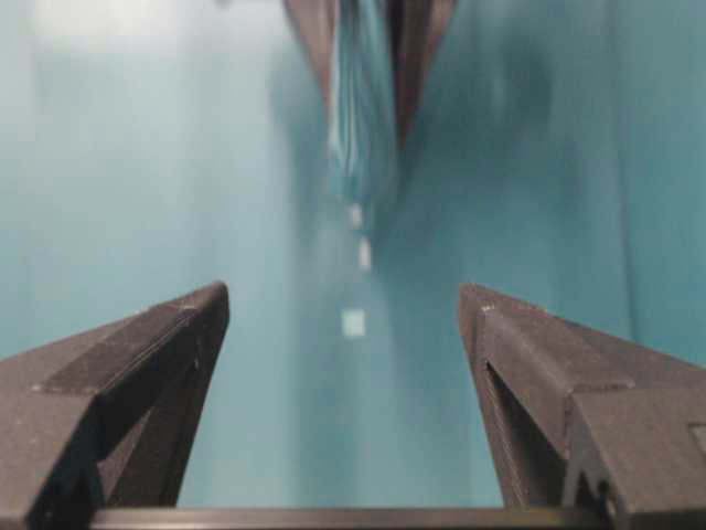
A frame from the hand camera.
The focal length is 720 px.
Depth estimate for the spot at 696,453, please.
7.8 cm
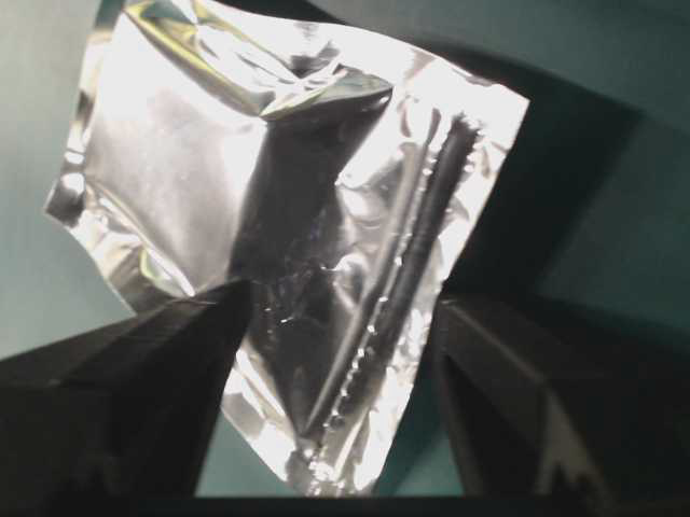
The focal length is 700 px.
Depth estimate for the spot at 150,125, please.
22.9 cm
